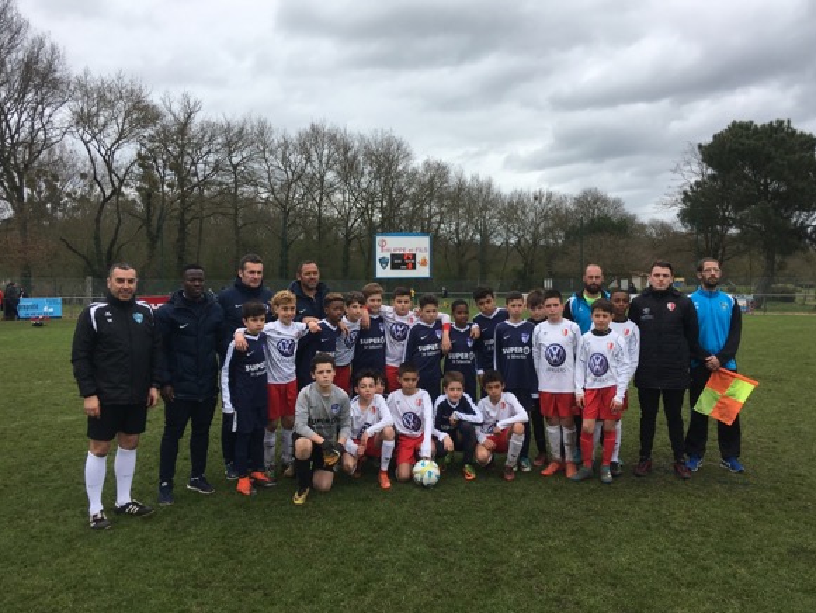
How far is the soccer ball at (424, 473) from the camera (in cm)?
509.4
